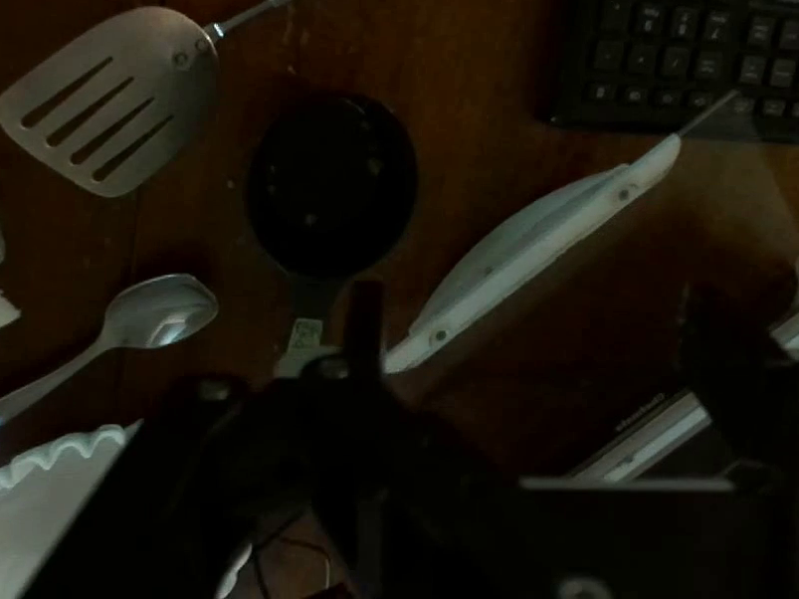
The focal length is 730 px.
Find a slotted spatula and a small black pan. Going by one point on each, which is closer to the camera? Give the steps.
Slotted spatula: at (112, 98), depth ≈ 32.6 cm
Small black pan: at (331, 185), depth ≈ 37.1 cm
Compare the depths: 32.6 < 37.1
Closer: slotted spatula
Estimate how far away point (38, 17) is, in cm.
31.2
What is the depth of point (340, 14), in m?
0.339
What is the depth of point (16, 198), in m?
0.342
